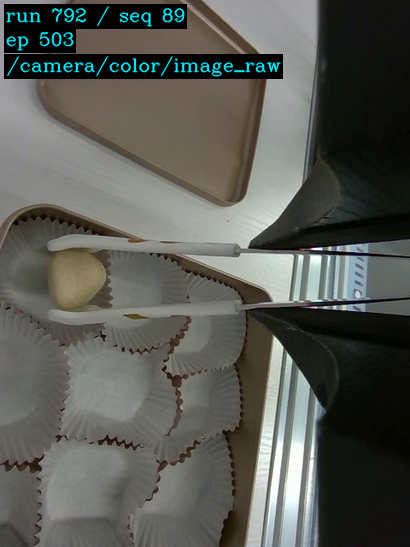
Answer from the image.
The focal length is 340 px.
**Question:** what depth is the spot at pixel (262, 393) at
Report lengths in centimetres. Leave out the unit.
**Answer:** 23.5

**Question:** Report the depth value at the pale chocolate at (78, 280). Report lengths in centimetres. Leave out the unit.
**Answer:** 16.7

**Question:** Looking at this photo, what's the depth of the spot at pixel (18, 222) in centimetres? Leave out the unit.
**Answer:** 18.5

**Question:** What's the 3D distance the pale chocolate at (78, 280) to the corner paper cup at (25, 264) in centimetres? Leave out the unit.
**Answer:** 5.0

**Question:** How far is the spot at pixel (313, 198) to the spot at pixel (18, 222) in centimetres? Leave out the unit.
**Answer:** 16.8

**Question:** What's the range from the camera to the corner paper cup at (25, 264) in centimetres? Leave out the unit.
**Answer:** 19.3

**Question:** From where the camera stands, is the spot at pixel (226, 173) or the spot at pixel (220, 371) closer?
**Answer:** spot at pixel (220, 371)

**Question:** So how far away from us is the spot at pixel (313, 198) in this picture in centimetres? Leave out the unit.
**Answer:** 7.9

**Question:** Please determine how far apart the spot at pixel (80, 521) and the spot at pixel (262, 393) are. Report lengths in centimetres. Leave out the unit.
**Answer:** 13.9

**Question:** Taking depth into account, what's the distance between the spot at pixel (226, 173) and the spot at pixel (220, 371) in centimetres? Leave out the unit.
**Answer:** 18.1

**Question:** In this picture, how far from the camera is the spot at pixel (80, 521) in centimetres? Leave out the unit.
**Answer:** 20.5

